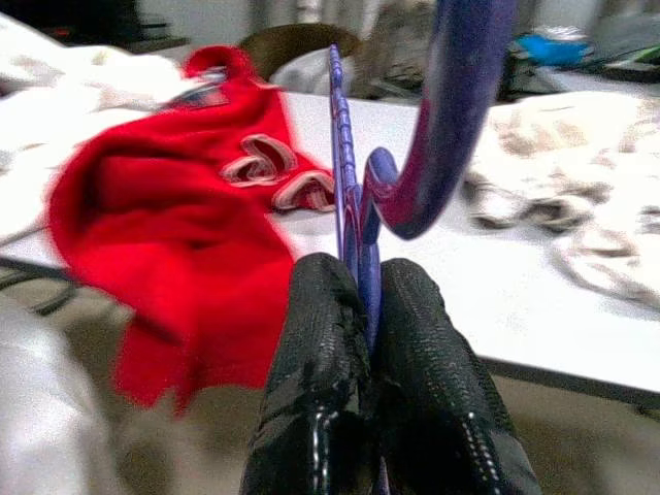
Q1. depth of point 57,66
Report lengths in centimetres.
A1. Depth: 44.1 cm.

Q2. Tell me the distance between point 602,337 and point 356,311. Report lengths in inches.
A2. Somewhere around 11.8 in.

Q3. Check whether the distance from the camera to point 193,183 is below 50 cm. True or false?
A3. True.

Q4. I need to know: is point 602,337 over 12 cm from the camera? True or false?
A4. True.

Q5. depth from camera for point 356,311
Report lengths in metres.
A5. About 0.071 m.

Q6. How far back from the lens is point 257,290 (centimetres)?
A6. I'd say 26.7 cm.

